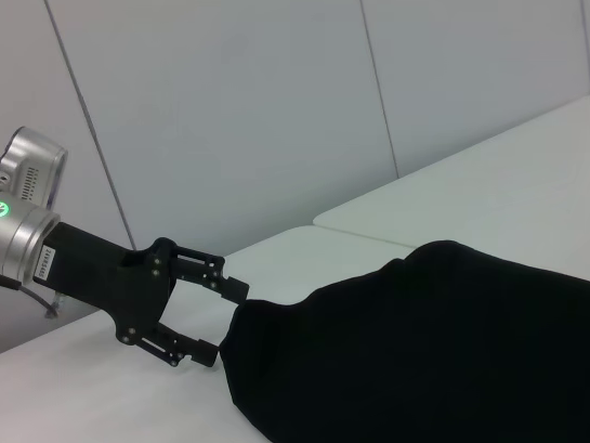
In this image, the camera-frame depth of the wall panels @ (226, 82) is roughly 85 cm.
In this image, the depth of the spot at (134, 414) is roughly 50 cm.
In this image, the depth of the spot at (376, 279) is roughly 59 cm.
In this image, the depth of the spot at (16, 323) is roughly 77 cm.
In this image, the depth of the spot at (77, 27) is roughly 76 cm.
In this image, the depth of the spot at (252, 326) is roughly 55 cm.
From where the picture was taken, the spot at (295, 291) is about 65 cm away.
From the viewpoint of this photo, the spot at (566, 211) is 66 cm away.
